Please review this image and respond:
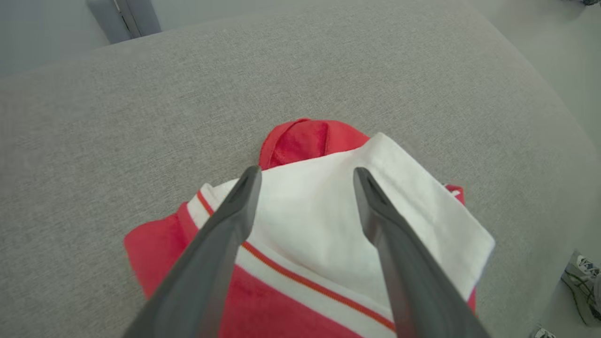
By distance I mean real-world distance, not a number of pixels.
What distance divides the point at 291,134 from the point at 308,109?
0.209ft

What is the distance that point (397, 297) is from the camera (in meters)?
0.062

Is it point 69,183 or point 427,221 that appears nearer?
point 427,221

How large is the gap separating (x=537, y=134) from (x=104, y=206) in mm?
518

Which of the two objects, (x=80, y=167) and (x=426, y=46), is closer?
(x=80, y=167)

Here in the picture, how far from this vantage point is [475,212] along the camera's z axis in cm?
23.7

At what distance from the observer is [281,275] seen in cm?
11.6

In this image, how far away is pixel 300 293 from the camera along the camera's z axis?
11.3 cm

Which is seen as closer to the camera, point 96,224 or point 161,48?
point 96,224

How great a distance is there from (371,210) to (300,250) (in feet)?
0.171

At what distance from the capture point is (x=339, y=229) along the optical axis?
0.383 feet

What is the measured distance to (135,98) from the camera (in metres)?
0.201

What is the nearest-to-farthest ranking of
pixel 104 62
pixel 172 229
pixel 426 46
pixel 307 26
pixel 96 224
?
1. pixel 172 229
2. pixel 96 224
3. pixel 104 62
4. pixel 307 26
5. pixel 426 46

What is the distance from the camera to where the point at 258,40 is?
266 mm

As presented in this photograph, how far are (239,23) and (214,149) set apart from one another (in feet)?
0.595

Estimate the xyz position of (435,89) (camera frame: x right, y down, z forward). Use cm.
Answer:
(17.5, -9.3, 29.3)

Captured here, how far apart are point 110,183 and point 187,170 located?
5.5 centimetres

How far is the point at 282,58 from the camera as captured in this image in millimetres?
256

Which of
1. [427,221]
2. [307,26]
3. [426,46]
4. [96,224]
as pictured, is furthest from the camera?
[426,46]

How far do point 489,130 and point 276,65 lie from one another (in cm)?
28.3

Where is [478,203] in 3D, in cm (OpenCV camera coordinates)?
(19.3, 4.6, 24.3)

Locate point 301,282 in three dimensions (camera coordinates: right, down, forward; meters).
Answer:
(0.001, 0.061, 0.115)

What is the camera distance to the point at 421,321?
51 millimetres
